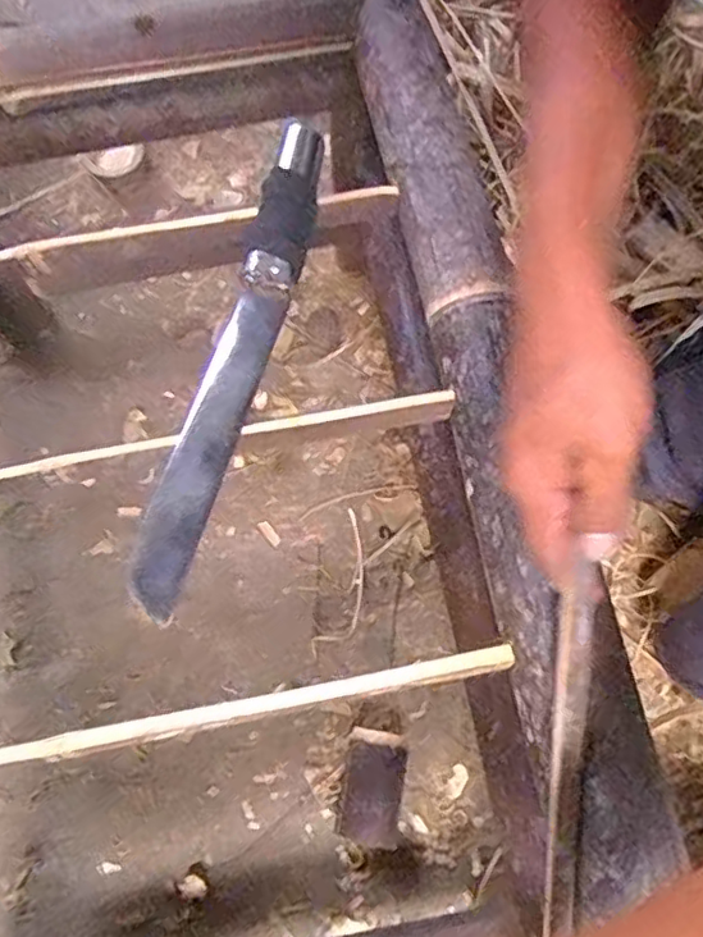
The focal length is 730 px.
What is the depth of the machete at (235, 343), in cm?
45.5
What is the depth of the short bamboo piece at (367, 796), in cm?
71.4
